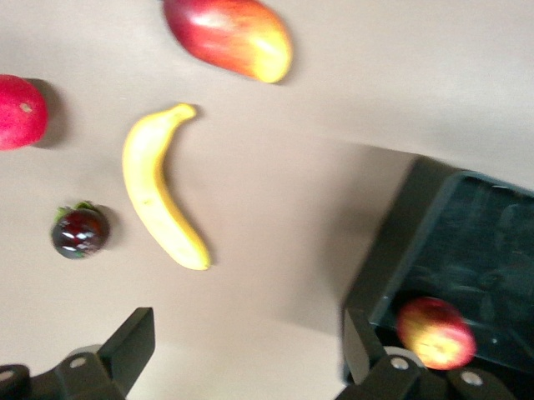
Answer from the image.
Aligning the TCP with the banana at pixel (151, 135) requires a shift to the left.
Getting the TCP in line with the apple at pixel (432, 329) takes 184 millimetres right and 88 millimetres down.
The horizontal and vertical correction to target the whole plain red fruit at pixel (22, 106) is 228 millimetres left and 143 millimetres up.
In the camera picture, the vertical way to aim at the banana at pixel (151, 135) is up.
